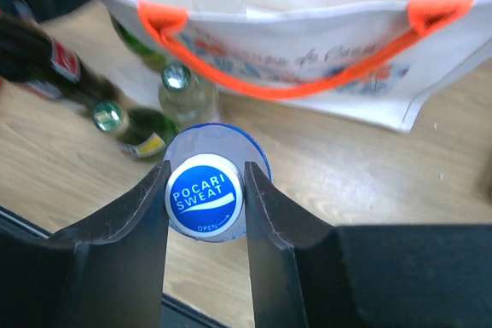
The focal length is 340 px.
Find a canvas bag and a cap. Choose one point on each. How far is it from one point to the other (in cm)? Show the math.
Canvas bag: at (333, 37), depth ≈ 23.5 cm
Cap: at (205, 196), depth ≈ 12.5 cm
Offset in the image plane ≈ 12.3 cm
Depth offset = 23.5 − 12.5 = 11.0 cm
Total distance = √(offset in the image plane² + depth offset²) = √(12.3² + 11.0²) = 16.5 cm
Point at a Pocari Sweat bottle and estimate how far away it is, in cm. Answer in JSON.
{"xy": [208, 155], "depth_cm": 12.9}
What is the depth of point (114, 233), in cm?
7.5
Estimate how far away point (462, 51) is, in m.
0.257
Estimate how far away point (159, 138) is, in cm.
36.2
